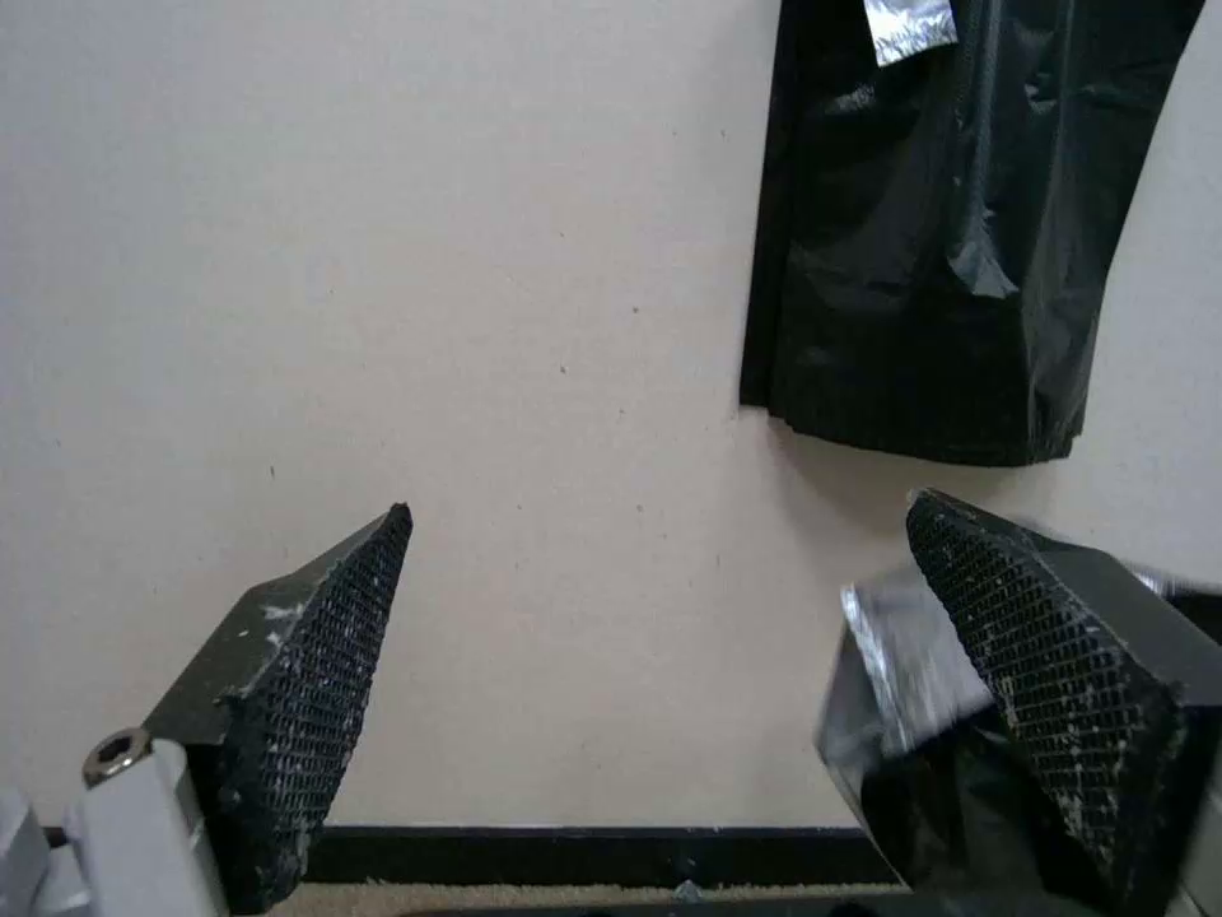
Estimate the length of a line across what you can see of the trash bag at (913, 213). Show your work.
Actual span ≈ 28.0 cm
Edge pixels: (761, 197), (1118, 235)
Apparent span = √((1118 − 761)² + (235 − 197)²) = 359 px
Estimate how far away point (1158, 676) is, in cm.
7.7
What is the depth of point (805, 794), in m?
0.66
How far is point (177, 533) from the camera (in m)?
0.57
